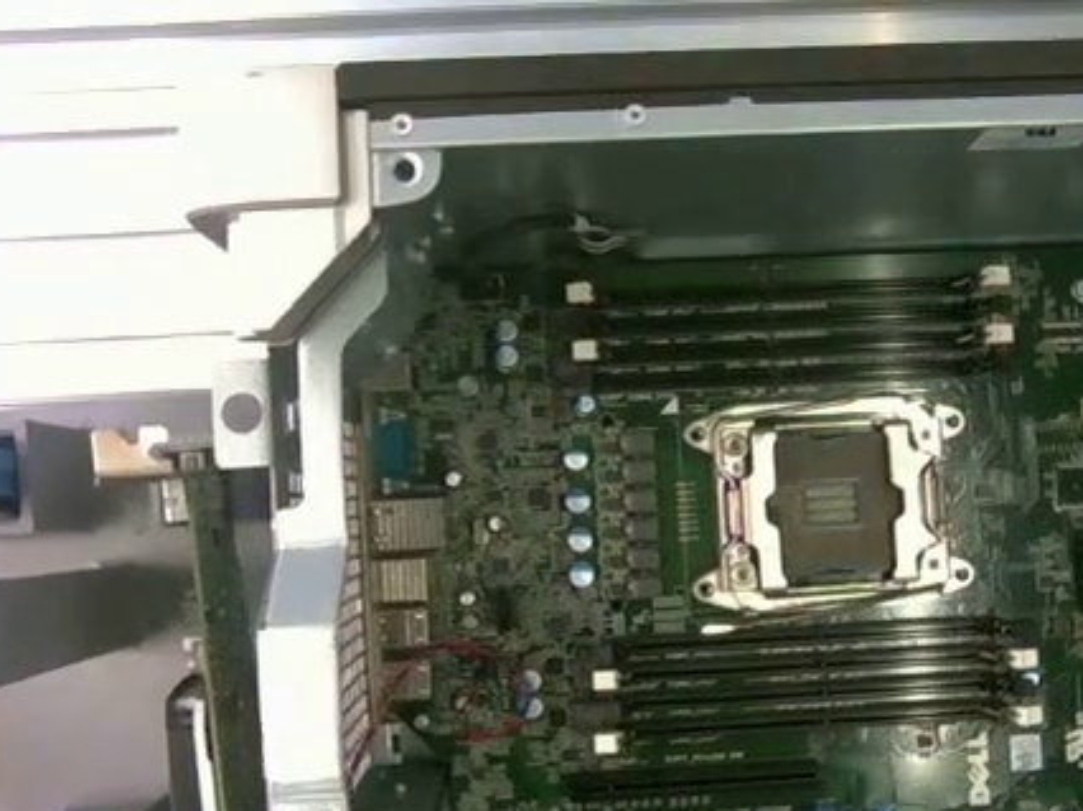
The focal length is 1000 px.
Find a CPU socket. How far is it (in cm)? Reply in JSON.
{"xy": [827, 484], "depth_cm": 36.0}
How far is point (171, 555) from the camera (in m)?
0.369
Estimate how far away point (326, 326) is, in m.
0.226
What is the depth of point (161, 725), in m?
0.367
